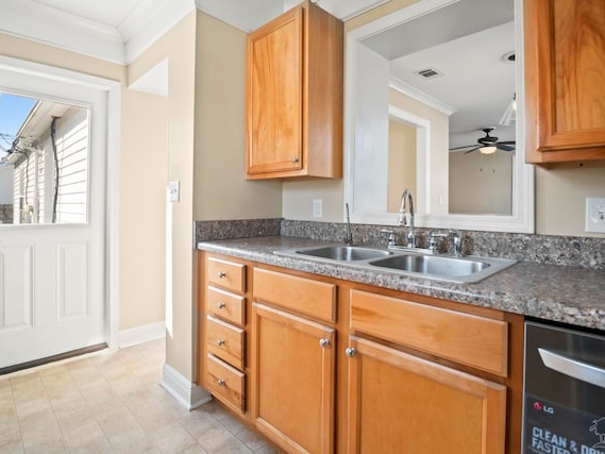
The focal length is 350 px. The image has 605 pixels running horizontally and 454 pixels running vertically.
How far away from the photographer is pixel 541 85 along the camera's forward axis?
3.42 ft

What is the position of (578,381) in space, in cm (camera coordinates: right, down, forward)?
(59, 33, 72)

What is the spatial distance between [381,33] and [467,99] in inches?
22.6

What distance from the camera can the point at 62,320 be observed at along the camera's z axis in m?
2.53

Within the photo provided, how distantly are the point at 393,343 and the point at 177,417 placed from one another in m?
1.39

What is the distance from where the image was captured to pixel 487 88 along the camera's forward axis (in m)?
1.74

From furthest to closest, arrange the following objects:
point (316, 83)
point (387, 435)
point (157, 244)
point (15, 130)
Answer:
1. point (157, 244)
2. point (15, 130)
3. point (316, 83)
4. point (387, 435)

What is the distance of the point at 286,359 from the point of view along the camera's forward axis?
4.63ft

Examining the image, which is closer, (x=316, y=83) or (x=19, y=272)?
(x=316, y=83)

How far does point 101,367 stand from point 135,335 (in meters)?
0.40

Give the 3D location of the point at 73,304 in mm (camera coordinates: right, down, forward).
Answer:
(-1683, 572, 2580)

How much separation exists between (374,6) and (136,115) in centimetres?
196

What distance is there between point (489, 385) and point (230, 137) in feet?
5.91

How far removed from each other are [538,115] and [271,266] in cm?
109

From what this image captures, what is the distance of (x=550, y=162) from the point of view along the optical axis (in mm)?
1089

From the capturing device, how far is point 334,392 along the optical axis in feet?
4.03

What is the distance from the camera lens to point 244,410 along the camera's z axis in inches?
63.9

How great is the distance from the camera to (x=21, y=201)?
2.36m

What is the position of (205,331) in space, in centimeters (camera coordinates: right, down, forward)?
(-53, 57, 191)

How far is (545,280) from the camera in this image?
0.99 metres

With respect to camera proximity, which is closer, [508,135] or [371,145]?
[508,135]

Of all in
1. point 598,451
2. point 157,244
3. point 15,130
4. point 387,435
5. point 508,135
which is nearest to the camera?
point 598,451

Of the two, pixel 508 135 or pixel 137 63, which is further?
pixel 137 63
